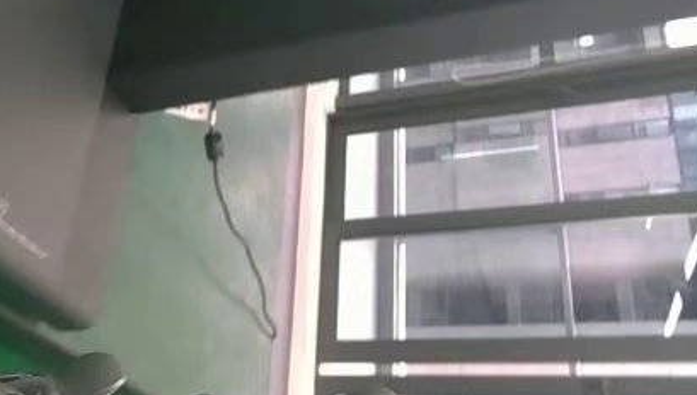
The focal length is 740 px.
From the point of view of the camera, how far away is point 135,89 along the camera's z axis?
45.6 cm

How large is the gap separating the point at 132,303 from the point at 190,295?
0.325 feet

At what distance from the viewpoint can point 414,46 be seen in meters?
0.416

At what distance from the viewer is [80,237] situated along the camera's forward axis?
41.2cm

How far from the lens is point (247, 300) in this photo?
74.2 centimetres

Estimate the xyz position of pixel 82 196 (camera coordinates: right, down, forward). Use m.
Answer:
(-0.157, -0.001, 0.416)

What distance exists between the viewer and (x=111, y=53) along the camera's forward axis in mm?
462

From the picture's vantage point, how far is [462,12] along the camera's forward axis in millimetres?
402

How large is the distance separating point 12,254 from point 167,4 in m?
0.200

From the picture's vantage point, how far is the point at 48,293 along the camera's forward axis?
382mm

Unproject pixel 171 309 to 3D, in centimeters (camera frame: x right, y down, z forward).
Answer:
(-14.3, 9.0, 57.8)

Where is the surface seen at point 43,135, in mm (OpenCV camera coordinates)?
(-168, -35, 384)

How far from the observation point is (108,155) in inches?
17.56

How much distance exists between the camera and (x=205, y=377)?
631 mm
